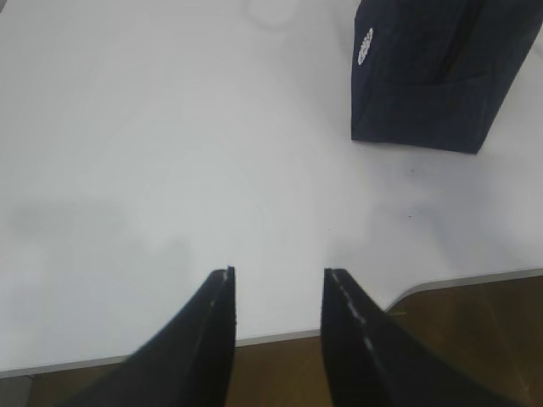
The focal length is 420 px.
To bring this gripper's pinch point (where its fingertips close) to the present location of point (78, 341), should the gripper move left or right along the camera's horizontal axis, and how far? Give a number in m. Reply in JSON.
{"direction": "left", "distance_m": 0.154}

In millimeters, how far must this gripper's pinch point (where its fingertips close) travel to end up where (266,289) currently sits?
234

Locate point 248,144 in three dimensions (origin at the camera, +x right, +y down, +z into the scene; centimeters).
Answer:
(-2.5, -4.9, 44.6)

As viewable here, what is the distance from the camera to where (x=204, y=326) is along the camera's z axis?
8.5 cm

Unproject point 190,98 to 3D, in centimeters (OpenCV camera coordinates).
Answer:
(-9.6, -10.8, 49.3)

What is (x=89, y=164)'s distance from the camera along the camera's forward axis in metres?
0.444

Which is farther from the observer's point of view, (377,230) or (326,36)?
(326,36)

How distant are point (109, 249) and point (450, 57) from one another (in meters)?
0.327

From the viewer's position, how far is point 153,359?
7.4cm

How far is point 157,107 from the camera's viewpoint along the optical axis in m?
0.488

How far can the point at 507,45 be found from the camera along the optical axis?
1.008 ft

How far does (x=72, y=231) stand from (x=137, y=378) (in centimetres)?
36.6

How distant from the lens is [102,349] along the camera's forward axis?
324 mm

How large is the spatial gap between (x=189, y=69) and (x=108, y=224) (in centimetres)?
22.9

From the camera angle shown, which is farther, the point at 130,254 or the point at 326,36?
the point at 326,36

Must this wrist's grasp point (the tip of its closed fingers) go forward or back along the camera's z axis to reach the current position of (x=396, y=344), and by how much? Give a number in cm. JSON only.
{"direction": "back", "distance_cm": 4.1}

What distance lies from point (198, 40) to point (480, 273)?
43.4 centimetres

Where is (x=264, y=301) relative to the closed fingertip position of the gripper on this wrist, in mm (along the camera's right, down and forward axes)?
(-9, 56, 223)

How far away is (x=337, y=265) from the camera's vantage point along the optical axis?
358 millimetres

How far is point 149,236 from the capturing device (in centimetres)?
38.6

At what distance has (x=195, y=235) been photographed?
1.260 feet

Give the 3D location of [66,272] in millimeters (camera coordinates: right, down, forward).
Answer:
(-179, 72, 368)

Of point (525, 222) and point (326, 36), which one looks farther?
point (326, 36)

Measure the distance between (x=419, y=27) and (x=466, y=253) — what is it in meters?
0.189

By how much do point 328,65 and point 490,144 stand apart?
0.674ft
